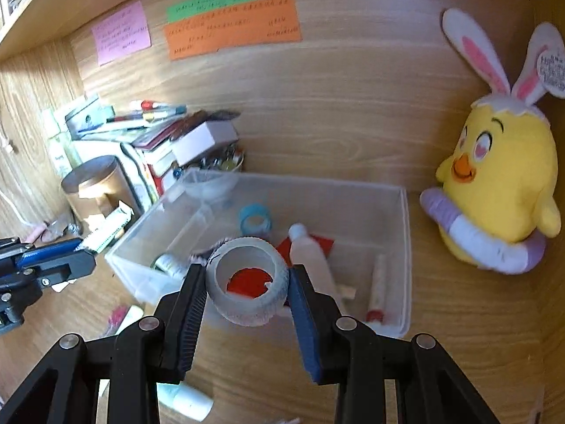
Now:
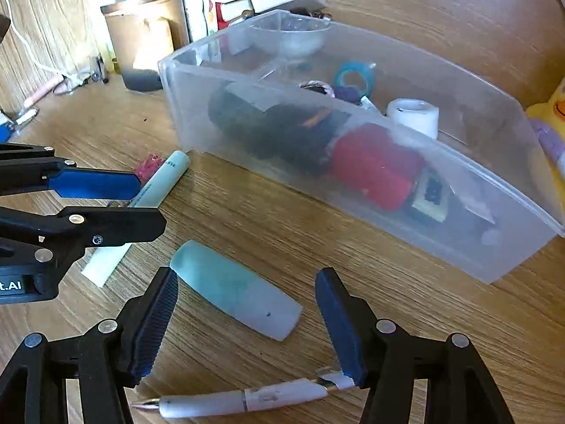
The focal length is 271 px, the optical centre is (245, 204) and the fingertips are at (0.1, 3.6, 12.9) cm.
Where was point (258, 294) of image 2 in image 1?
[183, 394]
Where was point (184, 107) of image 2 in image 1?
[132, 279]
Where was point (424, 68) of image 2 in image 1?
[310, 193]
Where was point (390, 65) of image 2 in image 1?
[285, 196]
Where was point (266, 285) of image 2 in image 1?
[189, 389]
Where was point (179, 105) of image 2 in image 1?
[128, 279]
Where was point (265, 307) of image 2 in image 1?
[188, 401]
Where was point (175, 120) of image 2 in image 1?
[128, 286]
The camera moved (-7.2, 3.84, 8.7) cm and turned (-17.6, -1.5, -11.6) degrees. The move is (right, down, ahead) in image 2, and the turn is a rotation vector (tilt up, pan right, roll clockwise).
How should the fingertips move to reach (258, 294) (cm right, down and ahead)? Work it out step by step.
Same point in image 1: (183, 394)
Lens distortion: too large to triangulate
Depth by eye ≈ 12.1 cm
Right of the camera = (x − centre x) × depth / focal length = (258 − 245) × 12.1 / 271 = 0.6 cm
Down from the camera = (y − centre y) × depth / focal length = (294 − 204) × 12.1 / 271 = 4.0 cm
From the fingertips = (right, down, depth) − fingertips = (0.6, 4.0, 12.1) − (0.1, 3.6, 12.9) = (0.5, 0.4, -0.8) cm
Would closing now pinch that exact spot? yes
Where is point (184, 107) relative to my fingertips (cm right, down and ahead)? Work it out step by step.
Same point in image 1: (132, 279)
Lens distortion: too large to triangulate
Depth by eye ≈ 16.8 cm
Right of the camera ≈ -4.1 cm
Down from the camera ≈ -6.4 cm
From the fingertips = (right, down, depth) − fingertips = (-4.1, -6.4, 16.8) − (0.1, 3.6, 12.9) = (-4.2, -10.0, 3.9) cm
Would closing now pinch that exact spot? no
